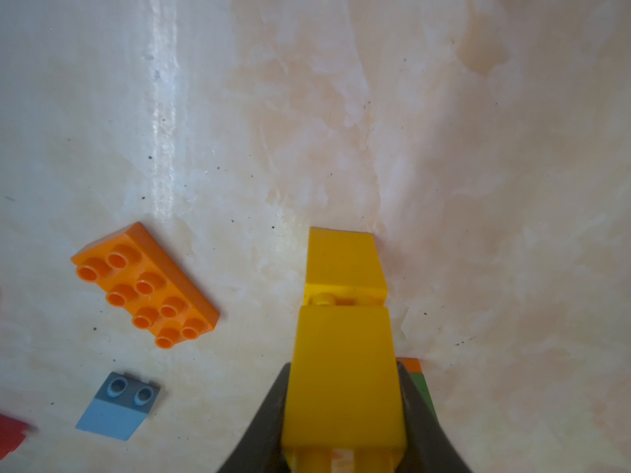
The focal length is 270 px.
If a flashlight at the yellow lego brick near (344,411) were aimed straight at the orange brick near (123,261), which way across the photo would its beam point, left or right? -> left
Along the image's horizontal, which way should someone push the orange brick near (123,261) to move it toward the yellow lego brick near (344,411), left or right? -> right
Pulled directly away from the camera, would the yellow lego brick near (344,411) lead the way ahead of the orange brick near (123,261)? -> no
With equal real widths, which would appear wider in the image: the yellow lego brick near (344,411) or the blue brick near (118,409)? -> the yellow lego brick
